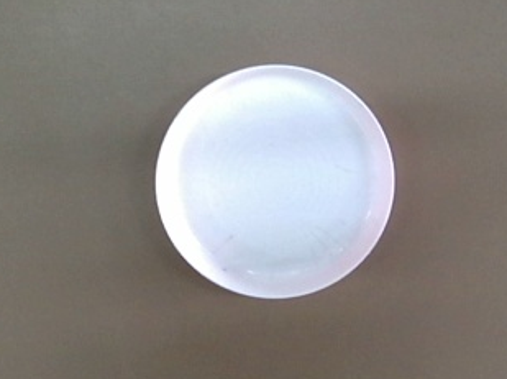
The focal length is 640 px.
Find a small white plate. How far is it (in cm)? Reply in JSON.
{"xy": [276, 166], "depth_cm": 50.2}
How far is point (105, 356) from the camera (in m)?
0.55
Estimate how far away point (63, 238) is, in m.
0.51
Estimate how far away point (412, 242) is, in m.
0.54
